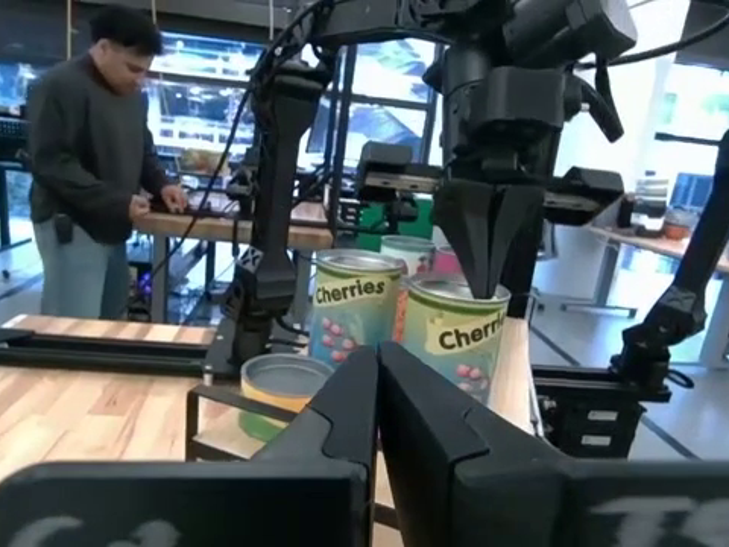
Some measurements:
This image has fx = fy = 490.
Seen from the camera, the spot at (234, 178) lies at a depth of 1.8 m.
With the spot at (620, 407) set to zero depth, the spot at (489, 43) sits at -0.4 m.
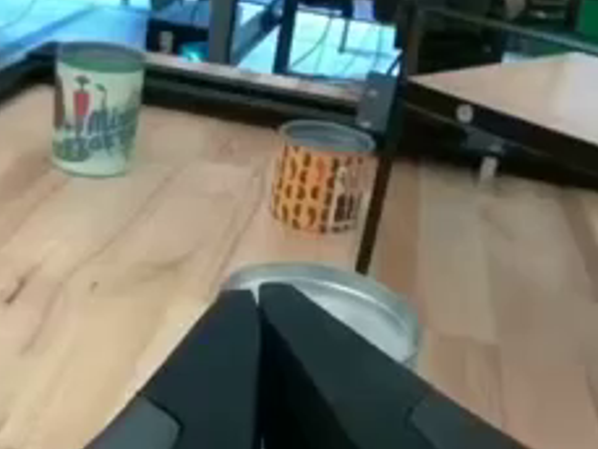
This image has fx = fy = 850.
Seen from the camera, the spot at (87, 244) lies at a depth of 0.5 m.
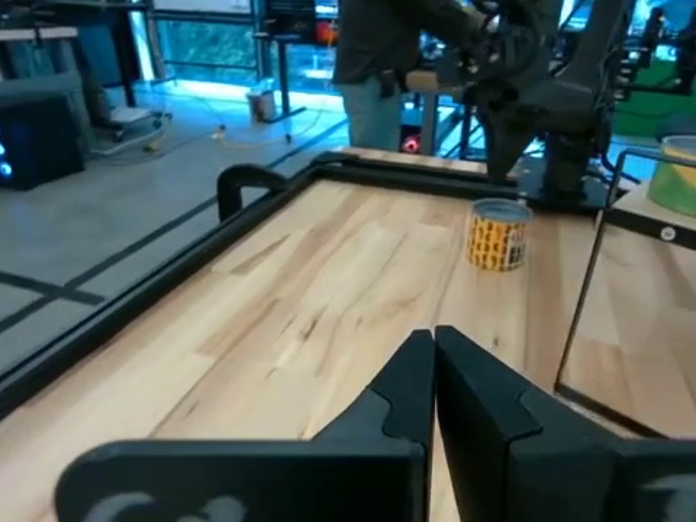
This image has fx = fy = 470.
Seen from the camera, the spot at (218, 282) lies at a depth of 0.5 m.
